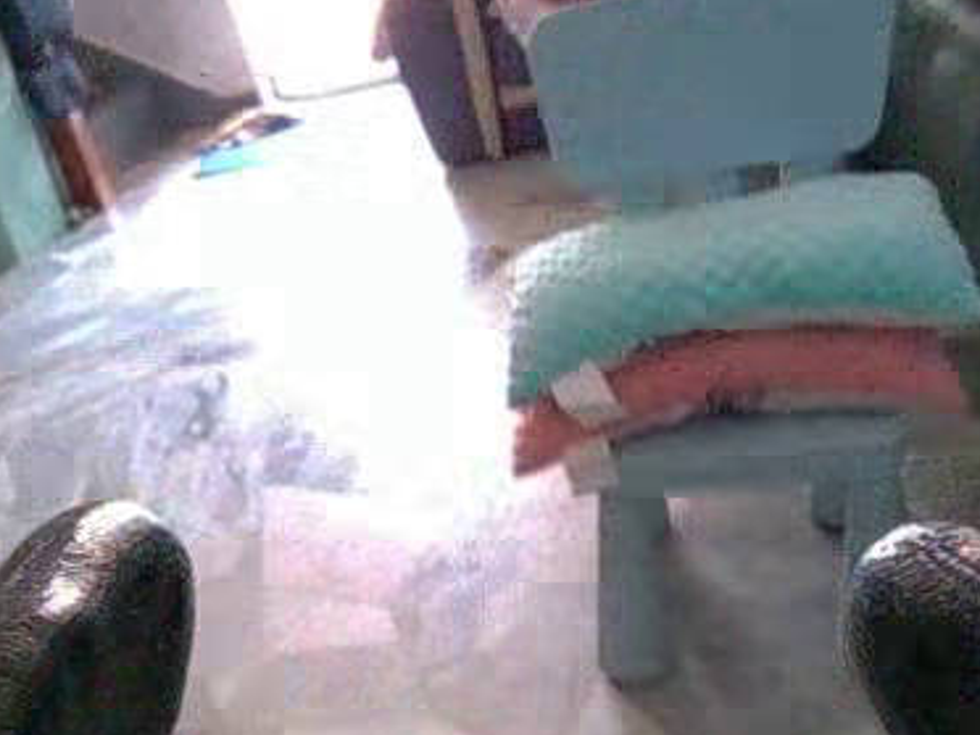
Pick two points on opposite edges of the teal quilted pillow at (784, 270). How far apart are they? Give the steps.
Real size ≈ 40.7 cm
Edges: (511, 320), (957, 240)
Apparent size = sqrt((957 - 511)^2 + (320 - 240)^2) = 453 px
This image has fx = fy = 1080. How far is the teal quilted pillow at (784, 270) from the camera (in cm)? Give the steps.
Distance = focal length * real size / apparent size = 1080 * 40.7 / 453 = 97.0 cm
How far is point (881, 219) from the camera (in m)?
0.974
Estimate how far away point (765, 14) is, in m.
1.078
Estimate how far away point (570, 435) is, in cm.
102.1
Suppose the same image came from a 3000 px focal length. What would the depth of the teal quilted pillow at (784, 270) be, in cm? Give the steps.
Distance = focal length * real size / apparent size = 3000 * 40.7 / 453 = 269.5 cm
